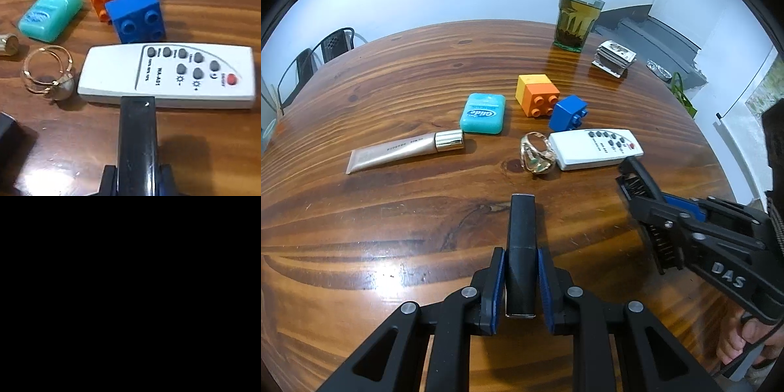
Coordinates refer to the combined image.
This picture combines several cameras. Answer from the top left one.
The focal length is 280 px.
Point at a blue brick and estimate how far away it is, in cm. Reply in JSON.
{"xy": [137, 15], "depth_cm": 16.6}
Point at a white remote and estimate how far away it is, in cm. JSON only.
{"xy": [169, 74], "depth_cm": 15.6}
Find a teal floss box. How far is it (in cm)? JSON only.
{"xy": [51, 14], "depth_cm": 20.6}
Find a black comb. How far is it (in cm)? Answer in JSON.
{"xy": [137, 152], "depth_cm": 11.8}
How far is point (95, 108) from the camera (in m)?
0.17
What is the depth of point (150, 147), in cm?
11.9
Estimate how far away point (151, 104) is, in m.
0.13
